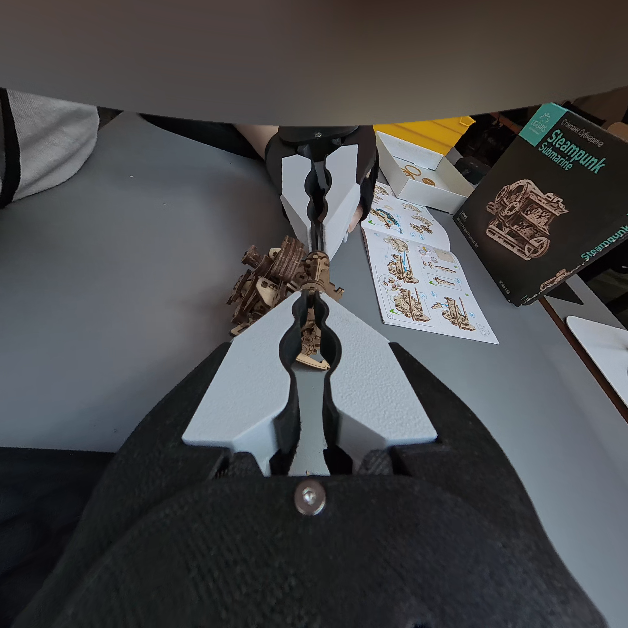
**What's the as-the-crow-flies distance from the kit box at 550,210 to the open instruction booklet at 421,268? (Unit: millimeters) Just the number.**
160

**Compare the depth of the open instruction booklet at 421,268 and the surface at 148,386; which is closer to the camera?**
surface at 148,386

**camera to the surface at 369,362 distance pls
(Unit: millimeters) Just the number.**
86

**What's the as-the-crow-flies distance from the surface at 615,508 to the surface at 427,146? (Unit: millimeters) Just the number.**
608

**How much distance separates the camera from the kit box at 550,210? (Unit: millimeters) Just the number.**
307

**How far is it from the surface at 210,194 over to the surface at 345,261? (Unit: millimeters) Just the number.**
159

